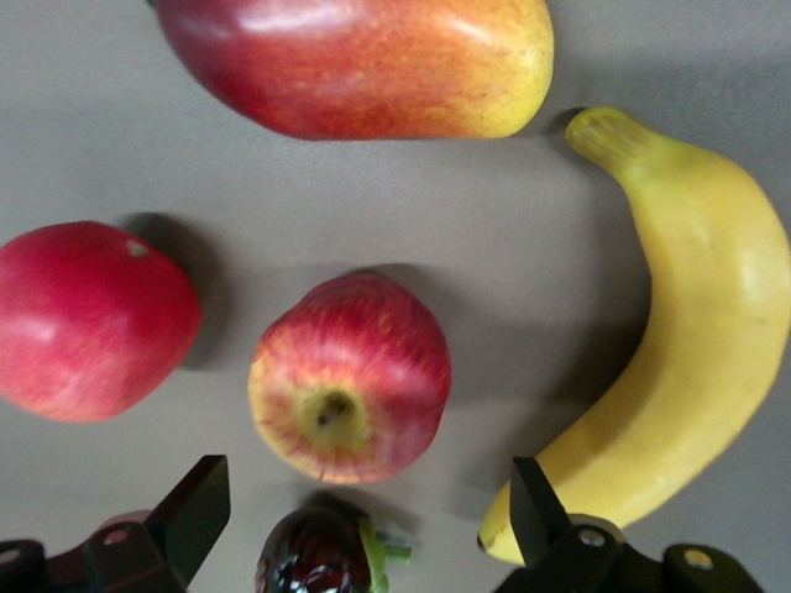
> Camera view: the plain red fruit at (93,320) left or right of the gripper?
left
> In the gripper frame, how far must I translate up or down so I'm aligned with the apple at (350,376)?
40 millimeters up
> Looking at the image, how far left or right of the fingertips is the apple at (350,376)?
5 millimeters to the left
